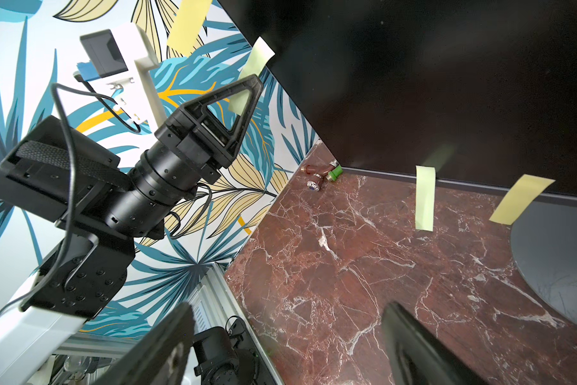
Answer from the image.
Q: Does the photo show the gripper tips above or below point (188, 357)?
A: In the photo, the gripper tips are above point (188, 357).
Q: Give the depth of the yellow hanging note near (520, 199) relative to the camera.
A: Maybe 21.4 centimetres.
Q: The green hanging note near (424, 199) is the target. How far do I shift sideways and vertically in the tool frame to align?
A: The gripper should go 16.2 centimetres to the right and 3.8 centimetres down.
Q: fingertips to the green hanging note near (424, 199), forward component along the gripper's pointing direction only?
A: Still 16.5 centimetres.
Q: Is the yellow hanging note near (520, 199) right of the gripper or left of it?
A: Right for the yellow hanging note near (520, 199).
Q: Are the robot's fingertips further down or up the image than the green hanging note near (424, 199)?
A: In the image, the robot's fingertips appear further down.
